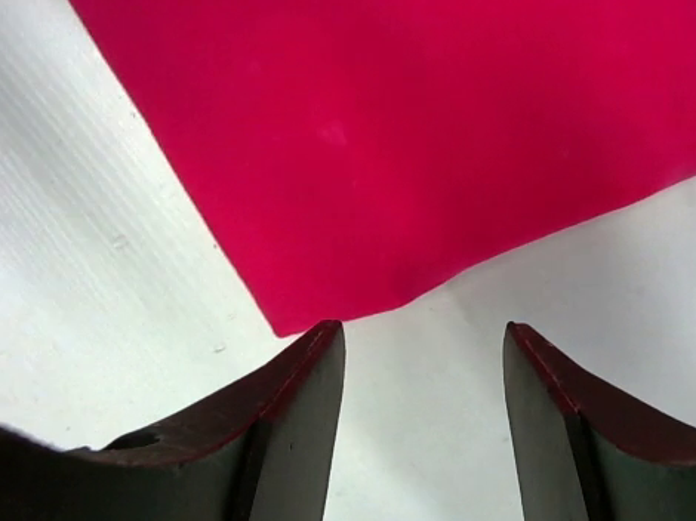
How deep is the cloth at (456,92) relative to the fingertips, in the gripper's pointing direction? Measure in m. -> In the pointing direction, the distance still to close between the jaws and the cloth at (456,92) is 0.068 m.
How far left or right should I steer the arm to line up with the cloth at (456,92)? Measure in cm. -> The TCP must translate sideways to align with the cloth at (456,92), by 1.0 cm to the right.
